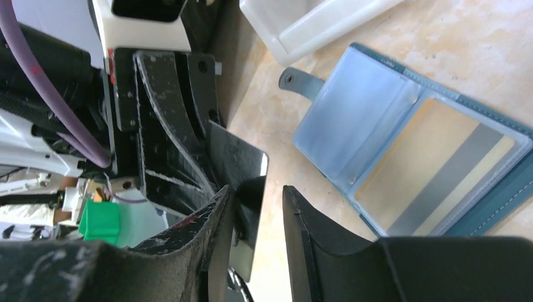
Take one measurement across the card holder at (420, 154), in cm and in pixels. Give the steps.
Real size ~ 14.9 cm
Edges: (309, 110), (511, 209)
Apparent size = sqrt((511 - 309)**2 + (209 - 110)**2) = 225 px
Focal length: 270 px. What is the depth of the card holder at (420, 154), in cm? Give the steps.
Distance from the camera = focal length * real size / apparent size = 270 * 14.9 / 225 = 17.9 cm
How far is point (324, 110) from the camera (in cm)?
22.9
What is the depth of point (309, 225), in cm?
8.9
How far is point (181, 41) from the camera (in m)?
0.191
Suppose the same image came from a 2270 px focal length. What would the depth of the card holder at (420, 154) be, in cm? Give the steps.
Distance from the camera = focal length * real size / apparent size = 2270 * 14.9 / 225 = 150.3 cm
